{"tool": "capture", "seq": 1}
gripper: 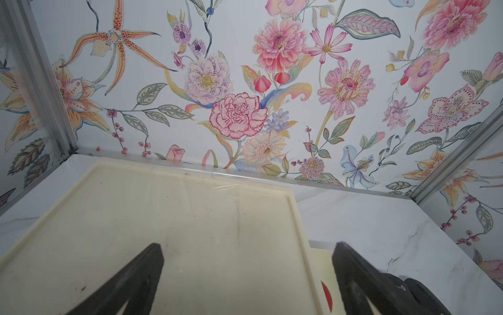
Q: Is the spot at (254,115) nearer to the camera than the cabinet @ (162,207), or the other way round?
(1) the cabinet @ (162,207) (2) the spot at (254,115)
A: 1
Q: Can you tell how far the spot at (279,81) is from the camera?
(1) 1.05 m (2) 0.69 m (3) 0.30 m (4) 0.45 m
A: 4
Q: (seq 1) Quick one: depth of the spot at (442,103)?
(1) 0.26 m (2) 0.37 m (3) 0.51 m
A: 3
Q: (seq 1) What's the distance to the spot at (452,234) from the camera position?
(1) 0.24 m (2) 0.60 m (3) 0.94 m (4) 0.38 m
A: 2
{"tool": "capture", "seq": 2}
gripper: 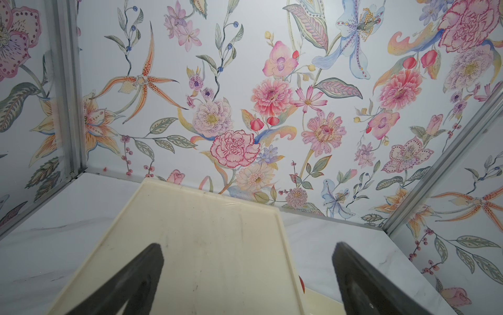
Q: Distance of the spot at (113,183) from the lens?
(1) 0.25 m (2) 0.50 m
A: 2
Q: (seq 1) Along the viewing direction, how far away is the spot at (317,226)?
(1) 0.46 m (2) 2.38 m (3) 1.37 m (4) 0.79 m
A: 1
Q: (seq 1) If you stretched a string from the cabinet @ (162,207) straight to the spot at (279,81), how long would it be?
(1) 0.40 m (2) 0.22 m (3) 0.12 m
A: 1
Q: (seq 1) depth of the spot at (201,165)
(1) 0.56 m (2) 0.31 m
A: 1
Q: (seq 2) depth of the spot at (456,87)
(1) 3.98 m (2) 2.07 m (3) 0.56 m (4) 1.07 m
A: 3
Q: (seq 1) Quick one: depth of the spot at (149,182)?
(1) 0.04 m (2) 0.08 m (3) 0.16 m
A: 3
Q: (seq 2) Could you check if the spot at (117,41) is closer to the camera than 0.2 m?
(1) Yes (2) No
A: 2
